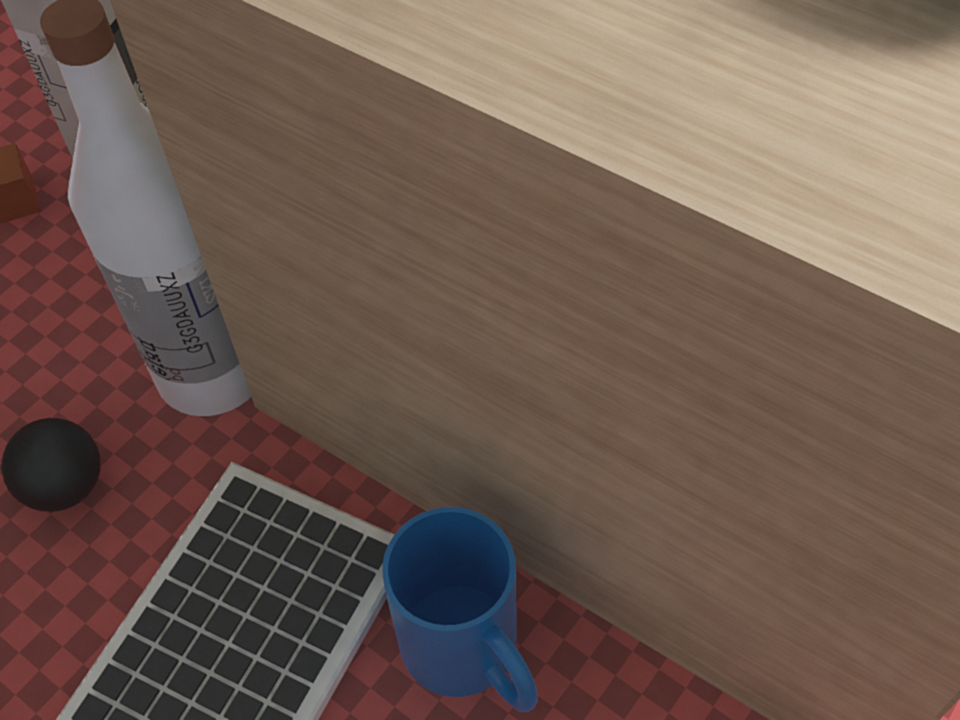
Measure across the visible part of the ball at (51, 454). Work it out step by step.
Actual size ~ 5.6 cm
Edge pixels: (51, 418), (51, 511)
Apparent size = 511 - 418 = 93 px
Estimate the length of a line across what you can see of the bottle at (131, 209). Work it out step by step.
Actual size ~ 5.7 cm
Edge pixels: (81, 227), (178, 193)
Apparent size = sqrt((178 - 81)**2 + (227 - 193)**2) = 103 px
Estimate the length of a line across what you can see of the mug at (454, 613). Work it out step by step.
Actual size ~ 6.3 cm
Edge pixels: (394, 624), (515, 604)
Apparent size = sqrt((515 - 394)**2 + (624 - 604)**2) = 123 px
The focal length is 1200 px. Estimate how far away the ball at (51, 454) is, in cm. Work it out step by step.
Distance from the camera = focal length * actual size / apparent size = 1200 * 5.6 / 93 = 72.3 cm
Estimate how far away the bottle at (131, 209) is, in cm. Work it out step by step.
Distance from the camera = focal length * actual size / apparent size = 1200 * 5.7 / 103 = 66.4 cm
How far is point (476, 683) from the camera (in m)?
0.669
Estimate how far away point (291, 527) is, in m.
0.726
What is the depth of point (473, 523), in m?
0.639
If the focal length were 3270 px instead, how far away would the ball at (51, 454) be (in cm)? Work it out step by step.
Distance from the camera = focal length * actual size / apparent size = 3270 * 5.6 / 93 = 196.9 cm
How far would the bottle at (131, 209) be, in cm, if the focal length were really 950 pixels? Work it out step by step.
Distance from the camera = focal length * actual size / apparent size = 950 * 5.7 / 103 = 52.6 cm
